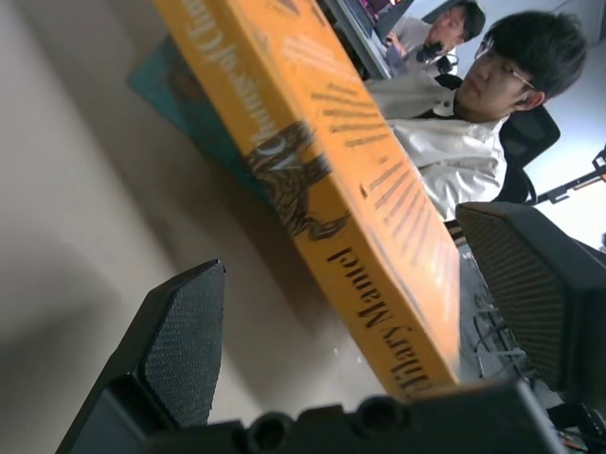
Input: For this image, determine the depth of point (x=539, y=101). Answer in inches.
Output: It's 35.0in away.
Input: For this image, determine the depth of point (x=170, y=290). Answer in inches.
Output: It's 3.2in away.
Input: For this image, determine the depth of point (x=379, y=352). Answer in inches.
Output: It's 5.0in away.
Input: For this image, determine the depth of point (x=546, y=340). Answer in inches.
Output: It's 2.8in away.
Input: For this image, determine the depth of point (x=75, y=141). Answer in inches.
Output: It's 4.4in away.
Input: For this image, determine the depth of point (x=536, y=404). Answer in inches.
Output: It's 1.9in away.
